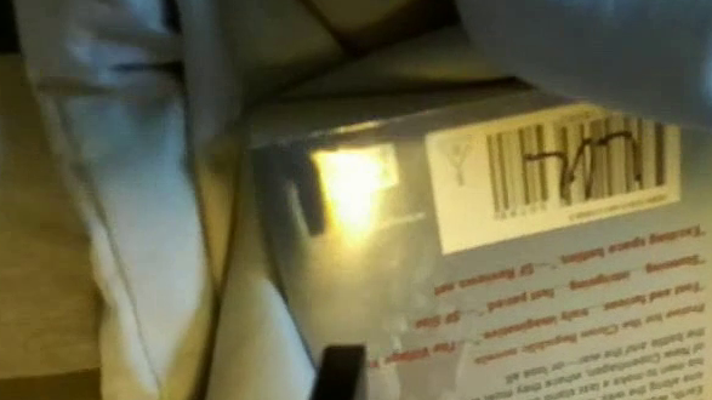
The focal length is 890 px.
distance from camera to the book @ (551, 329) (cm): 21.3
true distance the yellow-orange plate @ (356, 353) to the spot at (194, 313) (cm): Not in frame
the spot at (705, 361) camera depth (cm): 22.3
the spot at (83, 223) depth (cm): 19.0
